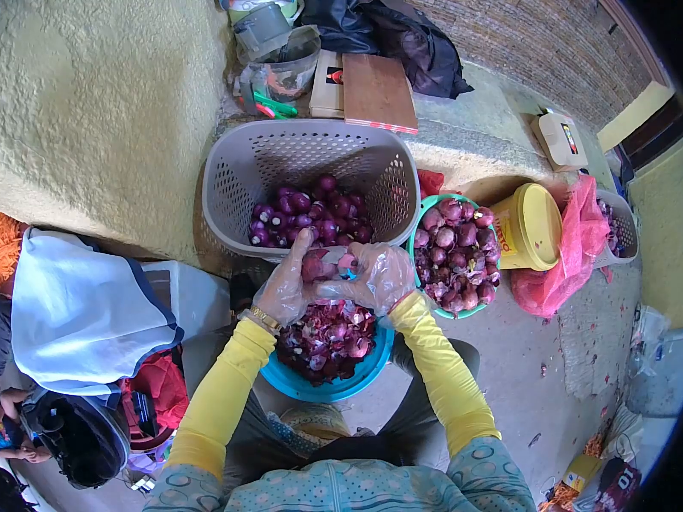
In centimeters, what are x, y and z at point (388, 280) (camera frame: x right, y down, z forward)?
(6.6, 3.4, 36.9)

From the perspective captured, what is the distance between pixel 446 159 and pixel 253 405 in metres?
0.762

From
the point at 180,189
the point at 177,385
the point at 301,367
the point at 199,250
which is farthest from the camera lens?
the point at 301,367

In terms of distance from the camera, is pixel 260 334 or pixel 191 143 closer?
pixel 260 334

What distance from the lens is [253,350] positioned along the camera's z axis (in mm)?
334

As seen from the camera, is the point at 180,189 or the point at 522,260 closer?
the point at 180,189

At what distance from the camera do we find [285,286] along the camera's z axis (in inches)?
14.00

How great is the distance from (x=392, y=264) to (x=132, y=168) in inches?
16.32

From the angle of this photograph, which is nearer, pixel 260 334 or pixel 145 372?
pixel 260 334

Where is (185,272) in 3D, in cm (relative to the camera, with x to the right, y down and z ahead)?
(-32.9, 3.5, 49.2)

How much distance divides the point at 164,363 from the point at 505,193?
113.3cm

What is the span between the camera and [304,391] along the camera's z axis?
26.30 inches

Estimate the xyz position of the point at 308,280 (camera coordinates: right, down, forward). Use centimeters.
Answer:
(-4.7, 3.6, 38.0)

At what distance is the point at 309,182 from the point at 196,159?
1.251 ft

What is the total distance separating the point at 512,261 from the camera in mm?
802

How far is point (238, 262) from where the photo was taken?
2.893 feet

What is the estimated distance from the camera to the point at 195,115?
459mm

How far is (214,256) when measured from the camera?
68.3 cm

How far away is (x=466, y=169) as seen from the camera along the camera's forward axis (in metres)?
0.731

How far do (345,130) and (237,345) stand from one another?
515 mm

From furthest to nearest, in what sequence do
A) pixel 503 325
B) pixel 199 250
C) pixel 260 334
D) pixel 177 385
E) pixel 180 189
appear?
pixel 503 325 > pixel 199 250 > pixel 180 189 > pixel 177 385 > pixel 260 334

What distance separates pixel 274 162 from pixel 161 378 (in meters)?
0.615

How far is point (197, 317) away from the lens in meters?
0.531
